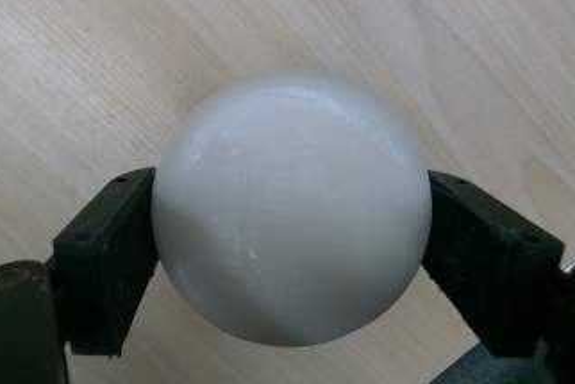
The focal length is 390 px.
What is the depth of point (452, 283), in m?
0.082
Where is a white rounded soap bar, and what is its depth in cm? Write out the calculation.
Position in the image: (291, 209)
Edge pixels: (152, 208), (429, 208)
Span in the image = 429 - 152 = 277 px
Physical span ≈ 5.7 cm
Distance = focal length × physical span / span in the image = 390 × 5.7 / 277 = 8.0 cm
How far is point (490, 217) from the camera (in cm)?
7.2
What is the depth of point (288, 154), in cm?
7.3
